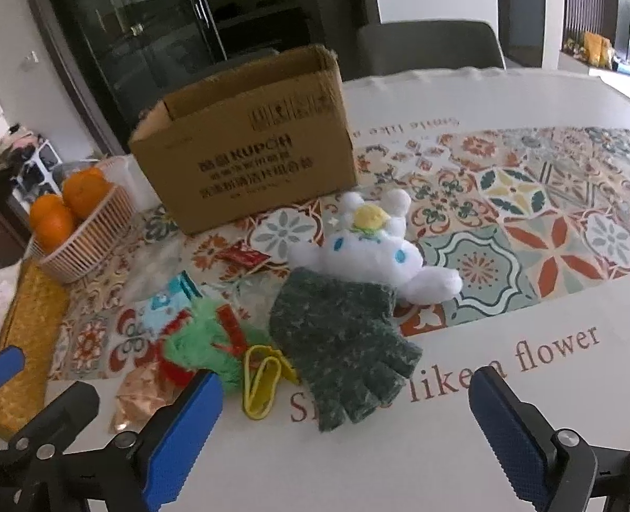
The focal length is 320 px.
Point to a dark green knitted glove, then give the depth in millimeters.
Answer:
(340, 334), 223 millimeters

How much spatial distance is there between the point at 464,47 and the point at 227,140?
25.99 inches

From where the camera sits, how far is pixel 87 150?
1.456 meters

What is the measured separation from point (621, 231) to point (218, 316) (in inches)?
17.30

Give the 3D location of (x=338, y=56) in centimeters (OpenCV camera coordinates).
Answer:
(9.8, -105.4, 147.5)

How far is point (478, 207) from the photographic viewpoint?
319mm

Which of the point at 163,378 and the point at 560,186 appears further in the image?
the point at 560,186

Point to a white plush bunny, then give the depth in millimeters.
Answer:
(377,250), 241 millimeters

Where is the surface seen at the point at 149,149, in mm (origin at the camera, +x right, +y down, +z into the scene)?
(-176, -114, 297)

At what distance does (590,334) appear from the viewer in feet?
0.651

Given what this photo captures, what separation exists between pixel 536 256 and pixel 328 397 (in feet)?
0.772

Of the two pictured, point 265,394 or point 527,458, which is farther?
point 265,394

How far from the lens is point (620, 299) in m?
0.205

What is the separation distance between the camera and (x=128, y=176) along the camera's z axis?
18.69 inches

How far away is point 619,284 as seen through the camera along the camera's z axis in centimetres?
21.4

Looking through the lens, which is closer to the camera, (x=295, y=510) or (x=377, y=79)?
(x=295, y=510)

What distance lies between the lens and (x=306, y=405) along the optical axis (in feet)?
0.763

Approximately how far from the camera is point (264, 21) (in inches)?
98.97

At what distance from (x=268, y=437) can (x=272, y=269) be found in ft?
0.547
